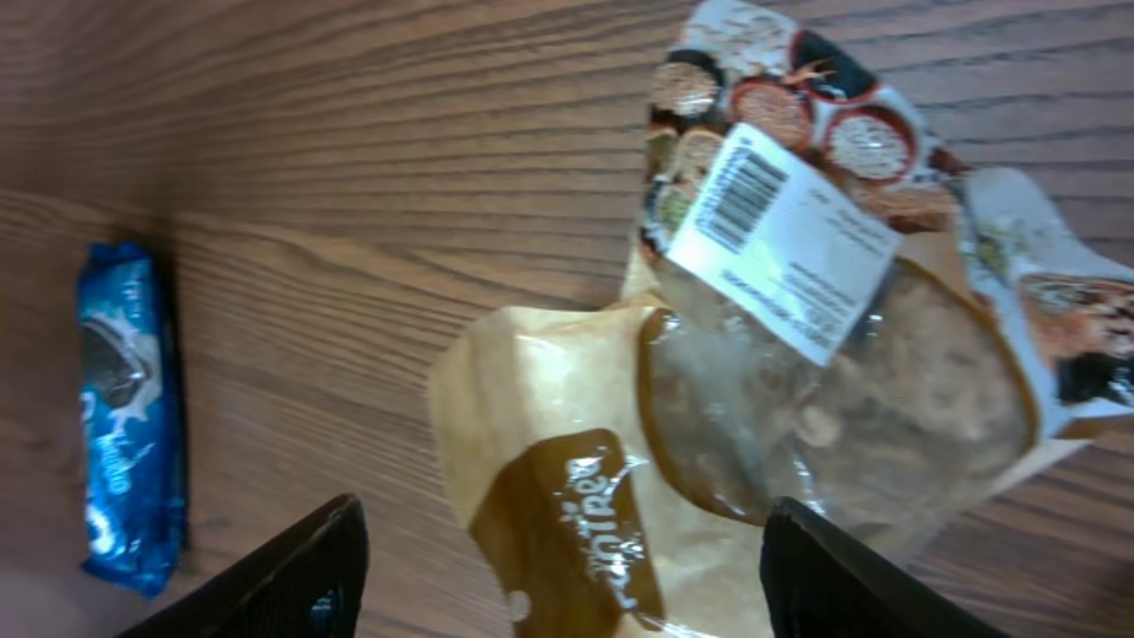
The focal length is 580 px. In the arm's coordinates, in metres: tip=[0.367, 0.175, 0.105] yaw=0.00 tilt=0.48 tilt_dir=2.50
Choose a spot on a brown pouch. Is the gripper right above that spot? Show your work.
Brown pouch: pixel (567, 516)
Going straight down, the gripper lands at: (672, 393)
Offset right in the picture ≈ -0.029 m
Offset up in the picture ≈ -0.039 m
Picture right, in the arm's axes = (cos(yaw), sin(yaw)) = (cos(0.00), sin(0.00)) = (1.000, 0.000)
Picture up, in the arm's axes = (-sin(yaw), cos(yaw)) = (0.000, 1.000)
Move = offset right * picture right + offset up * picture up = -0.029 * (1.000, 0.000) + (-0.039) * (0.000, 1.000) = (-0.029, -0.039) m
Target = tip + move = (0.367, 0.175) + (-0.029, -0.039) = (0.338, 0.136) m
Length of the move = sqrt((-0.029)^2 + (-0.039)^2) = 0.049 m
Lined up (within 0.02 m)? 0.049 >= 0.02, so no
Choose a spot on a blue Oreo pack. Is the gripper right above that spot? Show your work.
Blue Oreo pack: pixel (130, 417)
Going straight down, the gripper lands at: (672, 393)
Offset right in the picture ≈ -0.281 m
Offset up in the picture ≈ -0.048 m
Picture right, in the arm's axes = (cos(yaw), sin(yaw)) = (cos(0.00), sin(0.00)) = (1.000, 0.000)
Picture up, in the arm's axes = (-sin(yaw), cos(yaw)) = (0.000, 1.000)
Move = offset right * picture right + offset up * picture up = -0.281 * (1.000, 0.000) + (-0.048) * (0.000, 1.000) = (-0.281, -0.048) m
Target = tip + move = (0.367, 0.175) + (-0.281, -0.048) = (0.086, 0.127) m
Length of the move = sqrt((-0.281)^2 + (-0.048)^2) = 0.285 m
Lined up (within 0.02 m)? 0.285 >= 0.02, so no
